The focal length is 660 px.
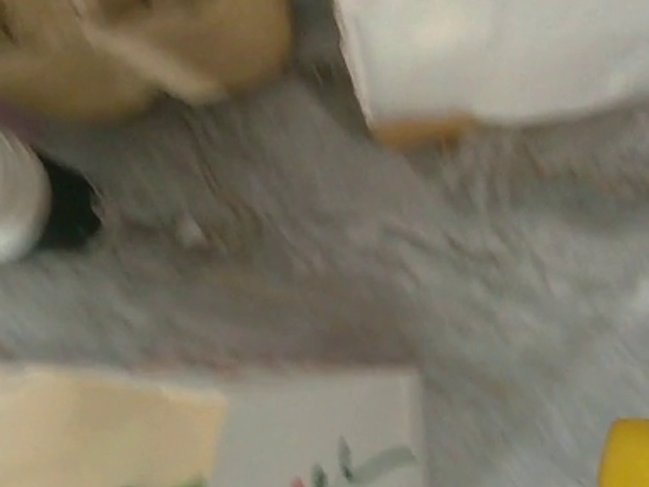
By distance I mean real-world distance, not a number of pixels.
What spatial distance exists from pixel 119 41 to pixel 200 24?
5.0 centimetres

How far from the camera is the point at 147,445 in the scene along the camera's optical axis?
0.479 metres

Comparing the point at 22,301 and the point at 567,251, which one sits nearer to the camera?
the point at 567,251

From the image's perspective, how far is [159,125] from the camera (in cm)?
51.2

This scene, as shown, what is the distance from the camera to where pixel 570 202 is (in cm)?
41.0

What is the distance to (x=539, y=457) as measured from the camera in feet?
1.305

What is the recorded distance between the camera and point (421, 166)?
44.1cm

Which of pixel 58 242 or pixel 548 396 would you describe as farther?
pixel 58 242

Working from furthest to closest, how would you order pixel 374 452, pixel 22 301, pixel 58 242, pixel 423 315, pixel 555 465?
pixel 22 301 → pixel 58 242 → pixel 423 315 → pixel 555 465 → pixel 374 452

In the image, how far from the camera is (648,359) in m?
0.386

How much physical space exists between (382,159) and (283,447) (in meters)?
0.262

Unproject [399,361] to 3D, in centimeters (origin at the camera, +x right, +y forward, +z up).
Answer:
(4.7, 43.0, -7.4)

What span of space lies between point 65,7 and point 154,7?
54 mm

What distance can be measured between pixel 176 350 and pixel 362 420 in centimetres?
21.1

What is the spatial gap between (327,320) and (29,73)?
0.817 ft

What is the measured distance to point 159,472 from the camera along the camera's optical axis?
1.553 feet

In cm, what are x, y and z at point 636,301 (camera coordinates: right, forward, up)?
(17.7, 39.2, -3.3)

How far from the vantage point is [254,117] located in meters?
0.486

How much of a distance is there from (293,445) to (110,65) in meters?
0.297

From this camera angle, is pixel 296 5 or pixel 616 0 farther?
pixel 296 5

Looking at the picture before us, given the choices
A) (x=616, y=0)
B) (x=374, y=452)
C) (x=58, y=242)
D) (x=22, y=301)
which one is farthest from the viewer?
(x=22, y=301)

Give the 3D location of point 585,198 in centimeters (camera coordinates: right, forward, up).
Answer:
(15.6, 40.7, 2.7)

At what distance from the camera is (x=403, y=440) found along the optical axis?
1.235 ft
